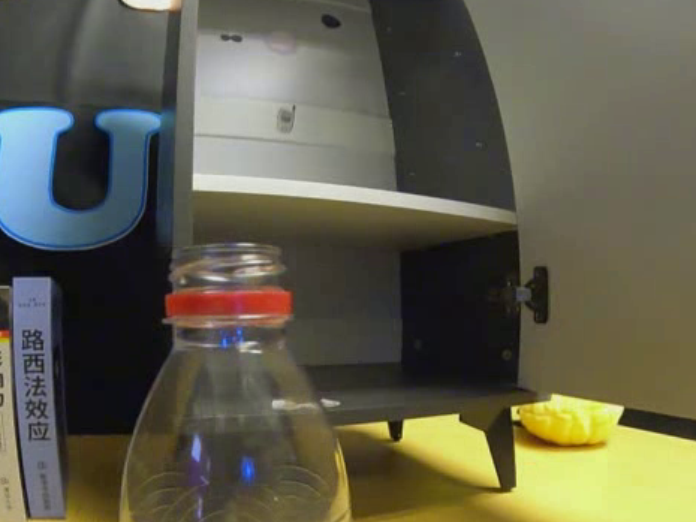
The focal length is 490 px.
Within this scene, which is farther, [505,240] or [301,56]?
[301,56]

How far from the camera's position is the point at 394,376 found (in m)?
0.567

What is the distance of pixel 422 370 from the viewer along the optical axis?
0.609 metres

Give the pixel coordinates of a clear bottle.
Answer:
(235, 510)

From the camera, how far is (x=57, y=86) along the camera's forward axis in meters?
0.714

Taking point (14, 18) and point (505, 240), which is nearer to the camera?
point (505, 240)

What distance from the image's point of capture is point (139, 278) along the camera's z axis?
0.724 metres

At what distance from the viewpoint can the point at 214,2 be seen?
719 mm

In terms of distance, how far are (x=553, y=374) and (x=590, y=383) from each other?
51 millimetres

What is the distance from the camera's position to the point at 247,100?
70.1cm

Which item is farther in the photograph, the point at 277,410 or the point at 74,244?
the point at 74,244

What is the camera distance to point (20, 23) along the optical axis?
0.693 meters

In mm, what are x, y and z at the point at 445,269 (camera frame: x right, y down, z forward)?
(133, 10, 642)

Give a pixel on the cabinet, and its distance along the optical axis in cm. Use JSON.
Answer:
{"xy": [315, 204], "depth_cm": 42.4}

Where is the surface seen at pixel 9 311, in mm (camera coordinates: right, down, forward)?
(-285, 41, 331)

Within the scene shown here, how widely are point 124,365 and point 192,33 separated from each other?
0.581m

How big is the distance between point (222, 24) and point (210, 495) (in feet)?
2.726

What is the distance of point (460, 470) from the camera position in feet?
1.819

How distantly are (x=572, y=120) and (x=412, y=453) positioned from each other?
52.1 centimetres
